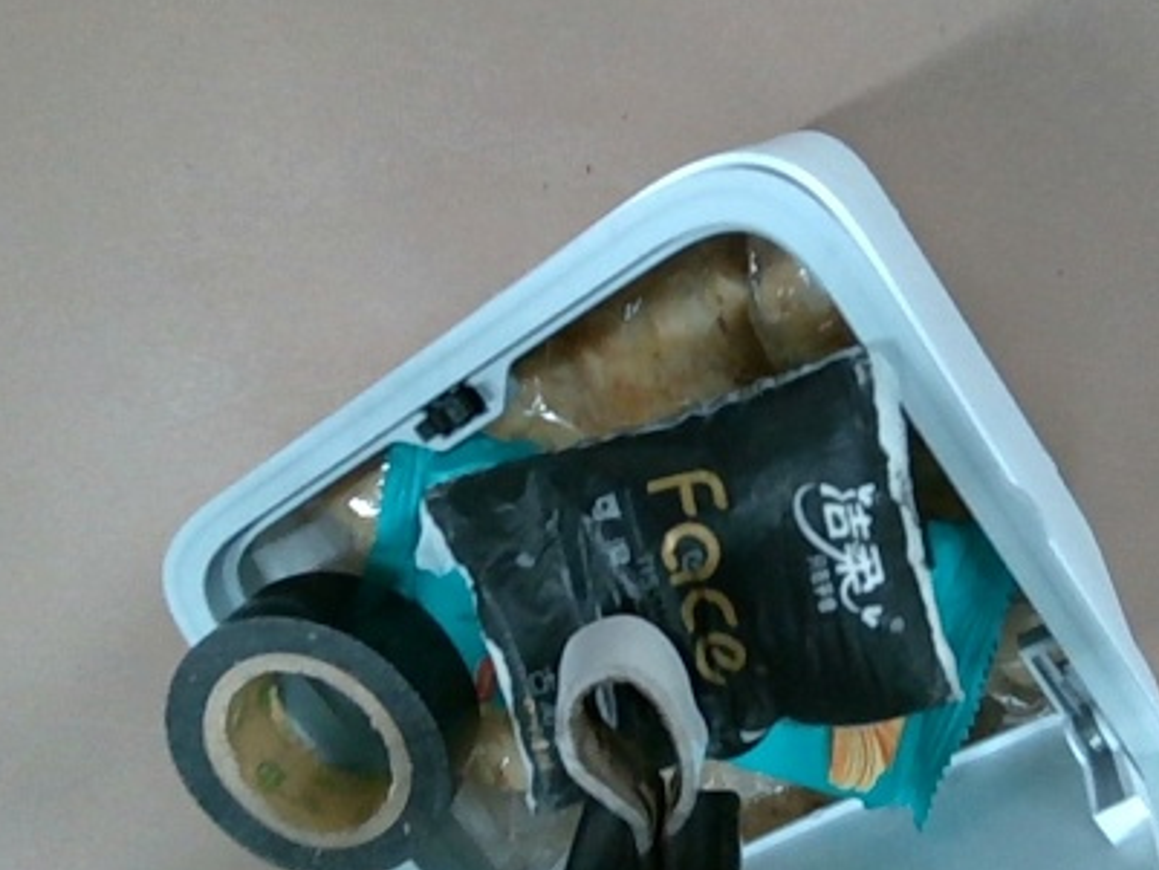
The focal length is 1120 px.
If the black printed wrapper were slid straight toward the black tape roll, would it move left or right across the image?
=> left
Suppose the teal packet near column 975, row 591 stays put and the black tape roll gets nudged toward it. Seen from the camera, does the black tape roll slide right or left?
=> right
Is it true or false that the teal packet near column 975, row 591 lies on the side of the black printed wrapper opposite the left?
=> true
